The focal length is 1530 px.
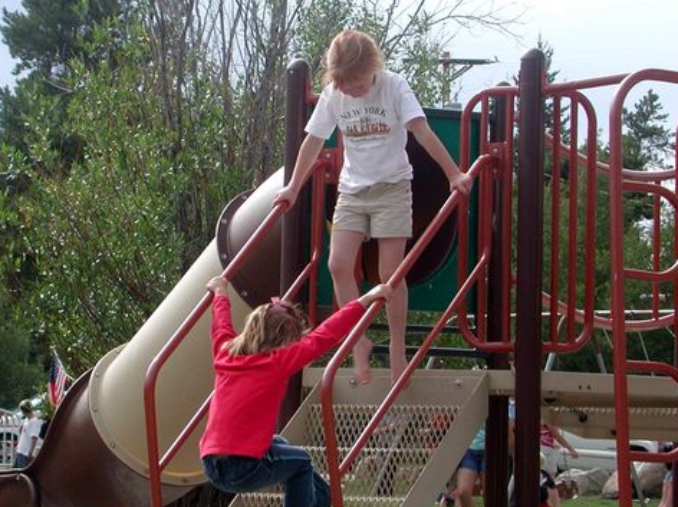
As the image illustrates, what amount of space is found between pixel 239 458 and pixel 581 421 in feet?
8.14

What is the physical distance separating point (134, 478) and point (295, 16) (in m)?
6.43

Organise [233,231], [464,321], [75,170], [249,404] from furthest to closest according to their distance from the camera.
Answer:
[75,170] → [233,231] → [464,321] → [249,404]

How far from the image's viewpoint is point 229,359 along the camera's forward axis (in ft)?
17.4

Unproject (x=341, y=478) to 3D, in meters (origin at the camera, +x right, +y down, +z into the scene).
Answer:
(0.01, 0.77, 5.19)

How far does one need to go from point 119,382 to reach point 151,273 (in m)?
4.09

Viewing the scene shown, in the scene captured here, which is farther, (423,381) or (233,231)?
(233,231)

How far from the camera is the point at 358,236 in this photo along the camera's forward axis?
6.10 metres

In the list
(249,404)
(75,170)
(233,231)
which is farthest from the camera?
(75,170)

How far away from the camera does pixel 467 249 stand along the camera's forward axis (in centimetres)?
661

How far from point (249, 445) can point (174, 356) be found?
106 inches

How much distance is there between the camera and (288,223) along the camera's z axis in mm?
6788

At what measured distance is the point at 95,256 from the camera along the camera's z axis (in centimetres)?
1245

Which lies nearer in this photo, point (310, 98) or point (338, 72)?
point (338, 72)

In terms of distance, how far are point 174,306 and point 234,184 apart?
15.3ft

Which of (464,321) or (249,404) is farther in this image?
(464,321)

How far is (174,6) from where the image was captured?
44.4 feet

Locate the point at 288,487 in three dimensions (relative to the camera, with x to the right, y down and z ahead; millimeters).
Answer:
(-181, 832, 5421)

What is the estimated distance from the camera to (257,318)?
5272mm

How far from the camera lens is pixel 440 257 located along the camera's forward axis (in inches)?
276

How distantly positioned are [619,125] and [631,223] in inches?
1505

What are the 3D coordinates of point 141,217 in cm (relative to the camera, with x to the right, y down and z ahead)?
(-159, -29, 1227)

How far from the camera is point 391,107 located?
595cm
